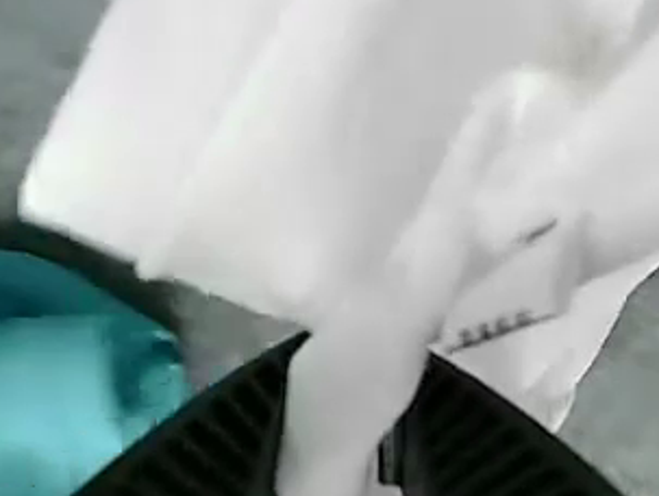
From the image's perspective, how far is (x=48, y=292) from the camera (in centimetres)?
21.4

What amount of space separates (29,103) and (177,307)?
56 mm

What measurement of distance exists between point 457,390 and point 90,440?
0.105 meters

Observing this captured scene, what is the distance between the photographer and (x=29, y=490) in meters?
0.202

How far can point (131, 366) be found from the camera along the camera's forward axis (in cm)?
21.2

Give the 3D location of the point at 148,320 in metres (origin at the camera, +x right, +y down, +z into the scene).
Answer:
(-0.039, 0.016, 0.216)

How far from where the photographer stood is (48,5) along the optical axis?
7.90 inches

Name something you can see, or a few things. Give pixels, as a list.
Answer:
- white shirt (592, 14)

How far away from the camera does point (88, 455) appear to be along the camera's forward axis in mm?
202

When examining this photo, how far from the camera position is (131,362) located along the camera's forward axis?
212 mm

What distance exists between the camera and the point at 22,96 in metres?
0.209

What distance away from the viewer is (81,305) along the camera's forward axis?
8.45 inches

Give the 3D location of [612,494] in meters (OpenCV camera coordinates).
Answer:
(0.028, 0.024, 0.097)

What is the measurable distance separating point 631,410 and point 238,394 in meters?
0.150
